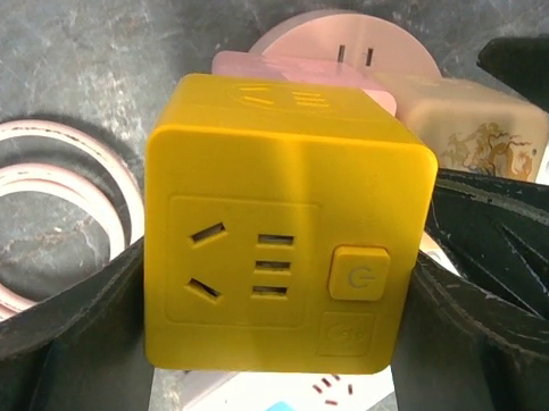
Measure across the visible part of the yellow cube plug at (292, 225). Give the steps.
Physical size ≈ 5.7 cm
Opposite edges: (147, 220), (422, 230)
Apparent size = √((422 - 147)² + (230 - 220)²) = 275 px
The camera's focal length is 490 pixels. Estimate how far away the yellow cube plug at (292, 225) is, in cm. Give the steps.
Depth = focal length · physical size / apparent size = 490 · 5.7 / 275 = 10.2 cm
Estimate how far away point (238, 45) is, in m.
0.23
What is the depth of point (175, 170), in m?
0.10
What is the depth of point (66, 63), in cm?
22.1
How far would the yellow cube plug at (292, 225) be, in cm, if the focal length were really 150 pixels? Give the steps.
Depth = focal length · physical size / apparent size = 150 · 5.7 / 275 = 3.1 cm
